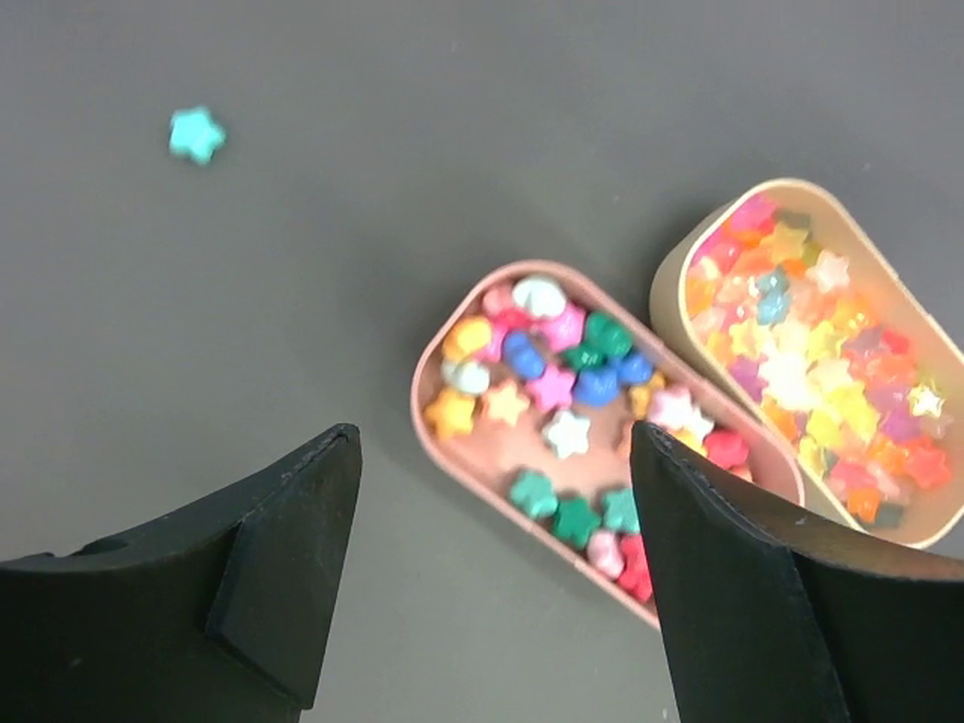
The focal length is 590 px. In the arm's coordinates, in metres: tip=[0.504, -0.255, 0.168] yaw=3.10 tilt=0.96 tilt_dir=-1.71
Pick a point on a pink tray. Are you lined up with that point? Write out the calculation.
Pink tray: at (484, 458)
Going straight down, the gripper lands at: (458, 426)
Error right in the picture ≈ 0.013 m
Error up in the picture ≈ -0.015 m
Picture right, in the arm's axes = (cos(yaw), sin(yaw)) = (cos(3.10), sin(3.10)) = (-0.999, 0.042)
Picture up, in the arm's axes = (-sin(yaw), cos(yaw)) = (-0.042, -0.999)
Move = error right · picture right + error up · picture up = 0.013 · (-0.999, 0.042) + (-0.015) · (-0.042, -0.999) = (-0.012, 0.016) m
Goal = tip + move = (0.504, -0.255) + (-0.012, 0.016) = (0.492, -0.239) m
Length of the move = √((-0.012)² + 0.016²) = 0.02000 m
Lined up (within 0.02 m)? 0.02000 ≥ 0.02, so no
